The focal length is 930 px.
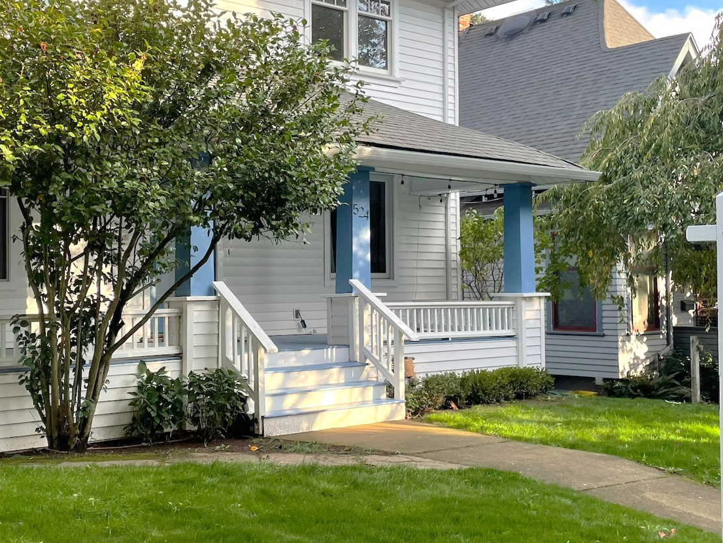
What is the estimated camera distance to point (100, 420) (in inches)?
379

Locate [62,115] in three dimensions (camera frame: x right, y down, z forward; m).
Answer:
(-2.51, -1.31, 7.60)

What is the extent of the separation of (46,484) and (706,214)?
11.2m

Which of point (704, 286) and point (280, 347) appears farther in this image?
point (704, 286)

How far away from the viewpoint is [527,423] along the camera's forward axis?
36.9ft

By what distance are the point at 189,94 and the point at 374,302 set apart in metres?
4.30

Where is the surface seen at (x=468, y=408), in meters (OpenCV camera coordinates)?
(1.41, 1.83, 12.61)

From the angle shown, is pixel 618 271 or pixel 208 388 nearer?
pixel 208 388

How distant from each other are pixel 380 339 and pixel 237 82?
4381mm

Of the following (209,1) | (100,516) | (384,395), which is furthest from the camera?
(384,395)

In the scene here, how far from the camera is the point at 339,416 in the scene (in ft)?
35.8

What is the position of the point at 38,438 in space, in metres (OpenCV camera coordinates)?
(-3.27, 1.69, 9.19)

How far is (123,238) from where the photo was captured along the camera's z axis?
942 cm

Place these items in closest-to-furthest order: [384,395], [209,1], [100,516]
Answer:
1. [100,516]
2. [209,1]
3. [384,395]

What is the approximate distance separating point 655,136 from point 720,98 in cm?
109

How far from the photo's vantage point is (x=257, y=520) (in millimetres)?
5988

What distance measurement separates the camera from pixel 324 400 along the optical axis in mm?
10882

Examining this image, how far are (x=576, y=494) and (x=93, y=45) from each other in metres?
5.39

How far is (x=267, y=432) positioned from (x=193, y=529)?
448 centimetres

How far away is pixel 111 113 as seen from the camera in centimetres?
776

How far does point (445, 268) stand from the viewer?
1647 cm

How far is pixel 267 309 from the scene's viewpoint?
13893 millimetres

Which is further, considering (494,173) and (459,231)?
(459,231)
